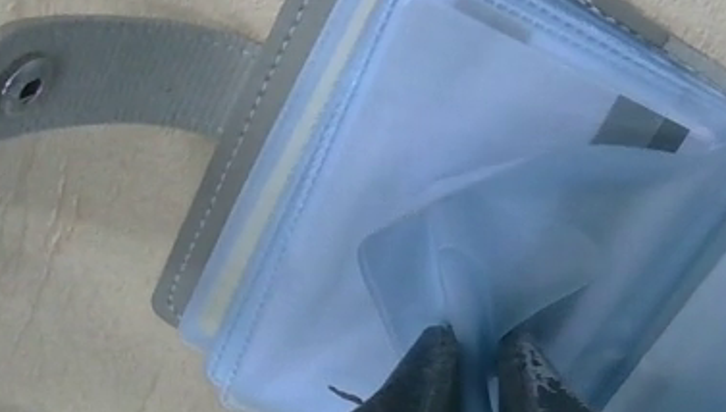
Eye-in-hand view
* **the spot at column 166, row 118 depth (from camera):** 15.7 cm
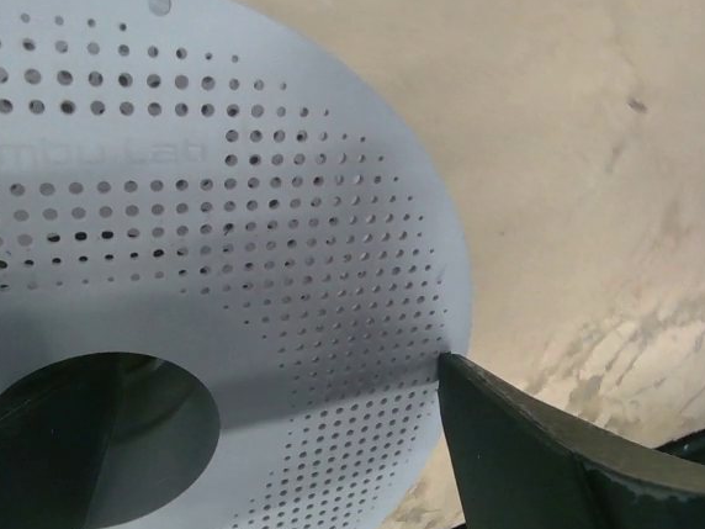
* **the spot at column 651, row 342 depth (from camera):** 33.1 cm
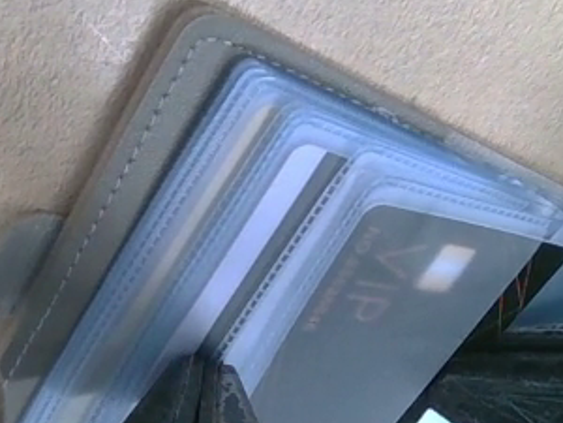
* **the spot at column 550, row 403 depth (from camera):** 16.5 cm
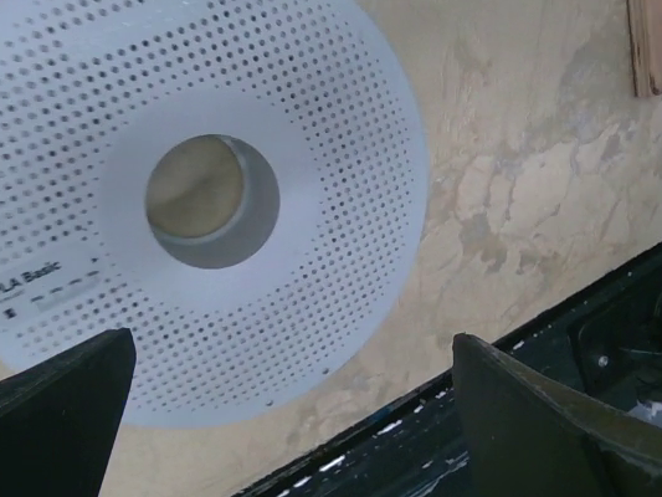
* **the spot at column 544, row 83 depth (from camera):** 35.1 cm
